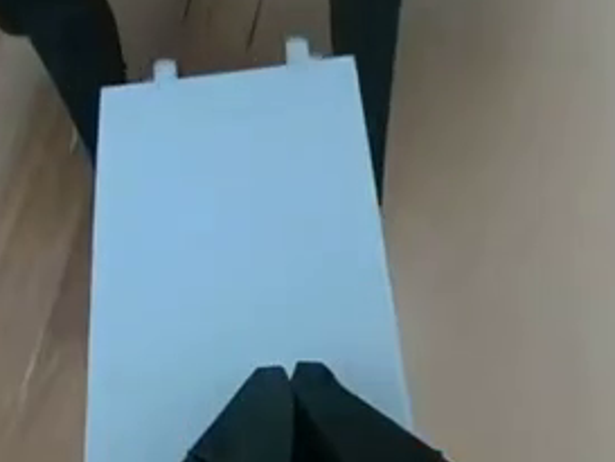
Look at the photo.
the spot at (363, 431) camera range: 82 mm
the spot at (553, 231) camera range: 173 mm
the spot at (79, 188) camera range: 181 mm
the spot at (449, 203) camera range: 177 mm
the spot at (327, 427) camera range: 84 mm
